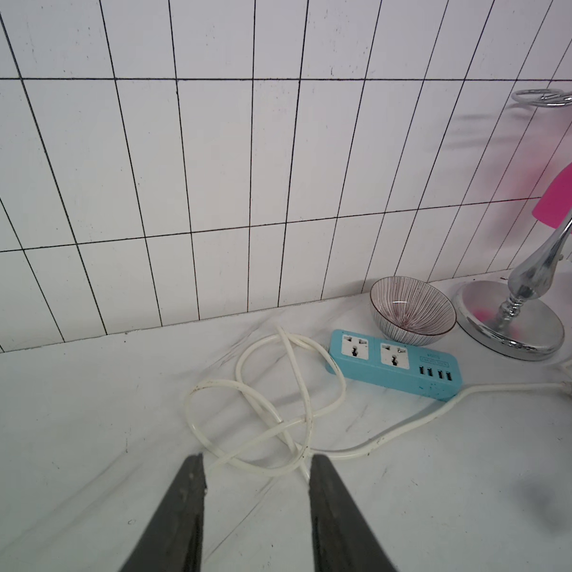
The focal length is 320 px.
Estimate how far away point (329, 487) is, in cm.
7.9
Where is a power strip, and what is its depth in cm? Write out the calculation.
Position in the image: (417, 370)
Edges: (390, 387), (400, 344)
Apparent span = √((400 - 390)² + (387 - 344)²) = 44 px
Actual span ≈ 5.4 cm
Depth = focal length × actual span / apparent span = 320 × 5.4 / 44 = 39.3 cm
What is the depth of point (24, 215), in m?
0.34
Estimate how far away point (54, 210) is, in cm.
34.0
